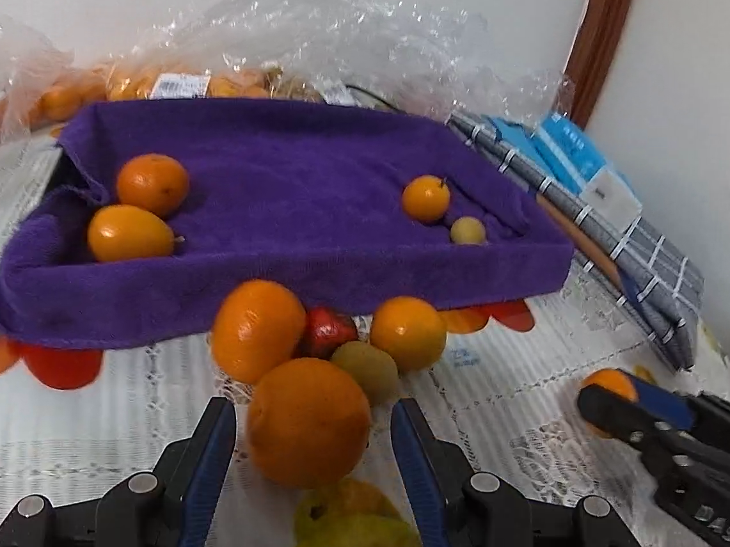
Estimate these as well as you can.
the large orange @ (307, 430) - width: 1.5 inches
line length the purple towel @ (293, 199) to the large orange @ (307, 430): 6.9 inches
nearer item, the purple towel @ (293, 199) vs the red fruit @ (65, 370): the red fruit
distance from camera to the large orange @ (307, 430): 4.3 inches
